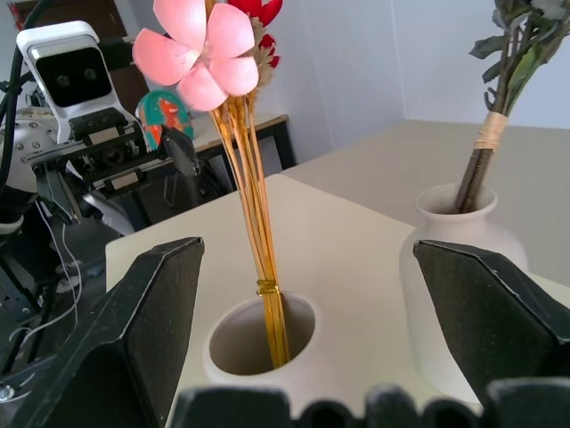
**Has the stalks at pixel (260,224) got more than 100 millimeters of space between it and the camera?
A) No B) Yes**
B)

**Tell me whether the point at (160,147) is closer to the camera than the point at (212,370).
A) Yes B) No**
B)

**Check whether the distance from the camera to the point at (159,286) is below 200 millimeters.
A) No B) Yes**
B)

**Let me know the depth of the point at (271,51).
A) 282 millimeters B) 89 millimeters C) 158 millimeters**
C)

